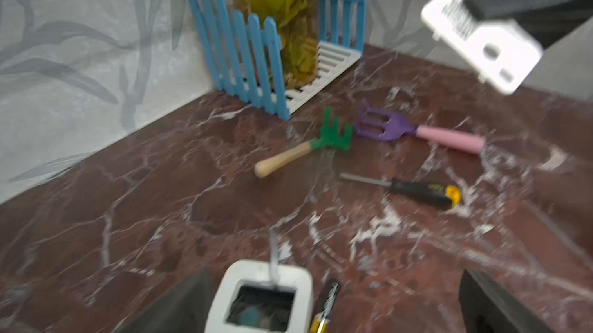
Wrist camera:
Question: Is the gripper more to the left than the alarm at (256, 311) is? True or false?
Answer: False.

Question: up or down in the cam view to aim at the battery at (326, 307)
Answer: Down.

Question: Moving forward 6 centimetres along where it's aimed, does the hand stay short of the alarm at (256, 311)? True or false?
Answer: True.

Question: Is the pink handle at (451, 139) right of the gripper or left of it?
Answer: Right.

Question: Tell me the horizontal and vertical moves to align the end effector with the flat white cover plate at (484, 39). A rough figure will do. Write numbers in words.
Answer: Eight centimetres to the right, seven centimetres up.

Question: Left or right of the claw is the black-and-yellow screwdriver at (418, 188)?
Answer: Right.

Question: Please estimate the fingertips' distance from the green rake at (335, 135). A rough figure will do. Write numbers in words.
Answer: Thirty-five centimetres.

